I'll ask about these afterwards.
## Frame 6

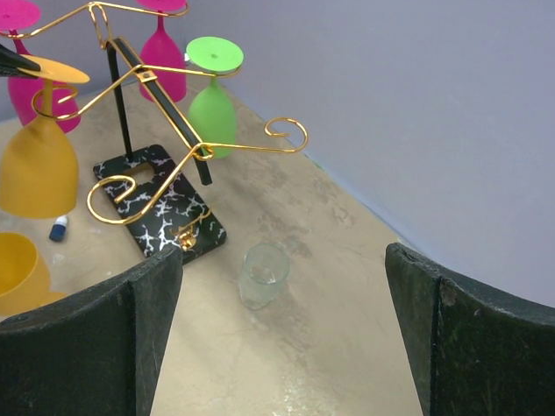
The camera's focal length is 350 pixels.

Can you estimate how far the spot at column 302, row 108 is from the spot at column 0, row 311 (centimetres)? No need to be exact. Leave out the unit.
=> 63
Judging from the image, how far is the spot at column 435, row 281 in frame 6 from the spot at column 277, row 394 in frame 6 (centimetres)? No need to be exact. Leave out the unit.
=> 48
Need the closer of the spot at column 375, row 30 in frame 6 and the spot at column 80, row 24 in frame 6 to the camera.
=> spot at column 375, row 30 in frame 6
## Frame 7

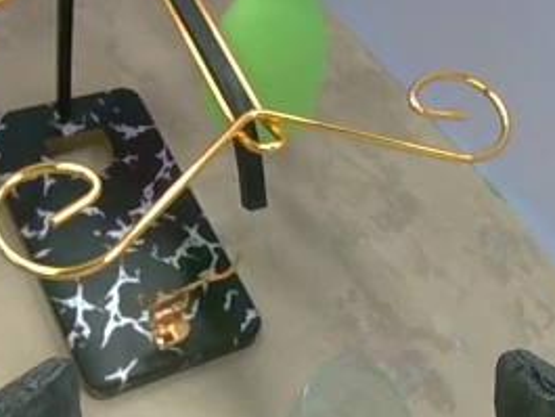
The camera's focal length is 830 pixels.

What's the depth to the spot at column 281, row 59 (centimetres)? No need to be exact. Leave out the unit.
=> 54
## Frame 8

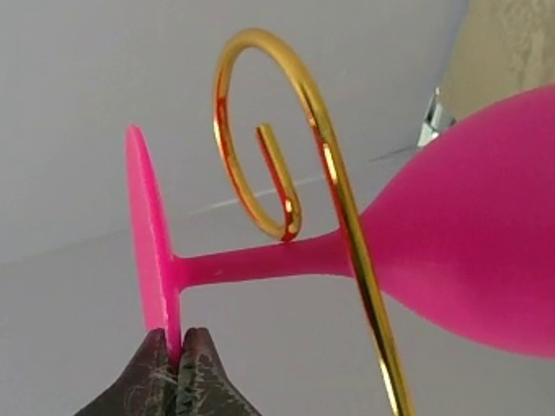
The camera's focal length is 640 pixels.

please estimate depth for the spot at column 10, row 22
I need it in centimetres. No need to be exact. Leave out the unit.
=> 36
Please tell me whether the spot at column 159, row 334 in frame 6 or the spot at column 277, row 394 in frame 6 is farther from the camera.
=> spot at column 277, row 394 in frame 6
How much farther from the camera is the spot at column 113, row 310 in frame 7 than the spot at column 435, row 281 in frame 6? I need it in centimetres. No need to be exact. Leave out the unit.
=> 50
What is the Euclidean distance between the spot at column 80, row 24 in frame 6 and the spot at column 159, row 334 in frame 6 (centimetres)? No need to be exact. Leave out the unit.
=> 82
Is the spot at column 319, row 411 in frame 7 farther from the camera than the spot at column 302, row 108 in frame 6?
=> no
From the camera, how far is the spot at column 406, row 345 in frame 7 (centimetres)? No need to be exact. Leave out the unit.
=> 66
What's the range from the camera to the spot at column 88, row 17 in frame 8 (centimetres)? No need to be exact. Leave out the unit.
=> 38
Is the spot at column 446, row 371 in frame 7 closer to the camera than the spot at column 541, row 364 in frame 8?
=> no
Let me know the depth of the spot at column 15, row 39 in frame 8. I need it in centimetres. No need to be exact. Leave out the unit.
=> 37
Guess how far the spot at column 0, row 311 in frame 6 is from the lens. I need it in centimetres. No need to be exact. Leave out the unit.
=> 38
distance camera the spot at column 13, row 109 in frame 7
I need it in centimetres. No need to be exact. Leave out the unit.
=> 69
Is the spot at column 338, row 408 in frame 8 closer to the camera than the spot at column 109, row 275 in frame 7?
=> yes
